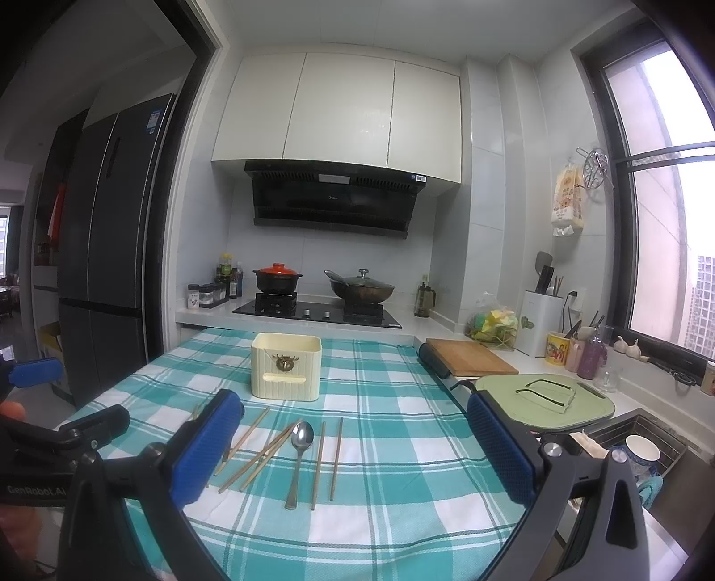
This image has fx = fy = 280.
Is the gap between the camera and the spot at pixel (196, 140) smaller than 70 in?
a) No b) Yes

b) Yes

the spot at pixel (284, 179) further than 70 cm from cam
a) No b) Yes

b) Yes

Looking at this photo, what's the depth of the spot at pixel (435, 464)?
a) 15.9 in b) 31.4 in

a) 15.9 in

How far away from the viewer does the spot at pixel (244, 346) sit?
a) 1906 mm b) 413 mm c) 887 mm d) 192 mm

c) 887 mm

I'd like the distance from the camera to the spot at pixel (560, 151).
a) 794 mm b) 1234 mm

a) 794 mm

